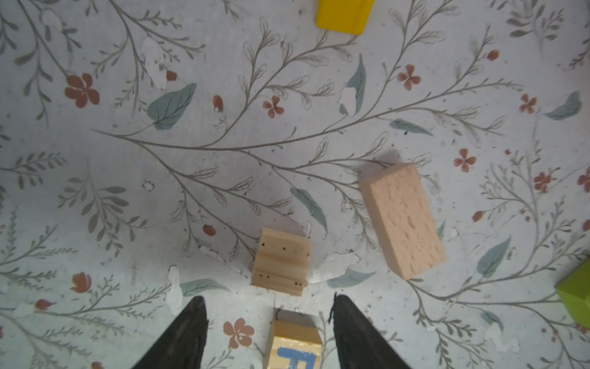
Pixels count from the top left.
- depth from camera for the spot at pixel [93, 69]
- Roughly 0.112 metres.
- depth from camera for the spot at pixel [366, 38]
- Roughly 0.138 metres.
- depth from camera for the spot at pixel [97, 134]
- Roughly 0.114 metres.
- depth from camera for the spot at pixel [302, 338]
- Roughly 0.129 metres.
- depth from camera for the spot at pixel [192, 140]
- Roughly 0.123 metres.
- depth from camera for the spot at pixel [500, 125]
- Roughly 0.157 metres.
